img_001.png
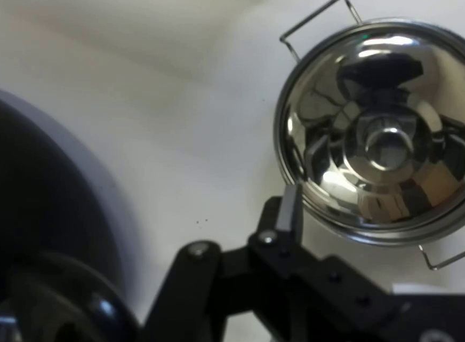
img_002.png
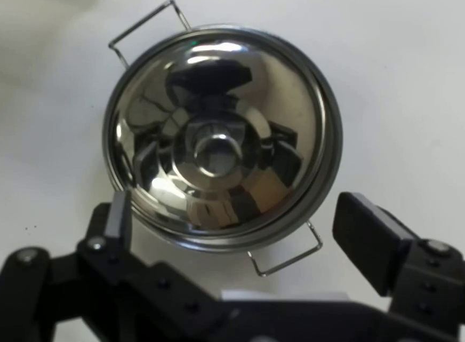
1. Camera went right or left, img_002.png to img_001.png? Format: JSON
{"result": "left"}
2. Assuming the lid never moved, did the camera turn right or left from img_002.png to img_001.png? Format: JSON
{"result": "left"}
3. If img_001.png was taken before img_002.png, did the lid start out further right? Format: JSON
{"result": "yes"}
